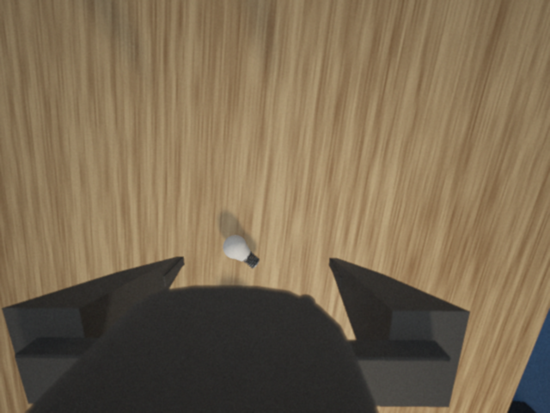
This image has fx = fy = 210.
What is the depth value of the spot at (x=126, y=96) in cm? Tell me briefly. Estimated at 17.3 cm.
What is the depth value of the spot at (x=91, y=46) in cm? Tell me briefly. Estimated at 16.6 cm.
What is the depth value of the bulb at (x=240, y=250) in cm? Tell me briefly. Estimated at 17.8 cm.
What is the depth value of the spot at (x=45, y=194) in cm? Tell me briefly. Estimated at 18.9 cm.
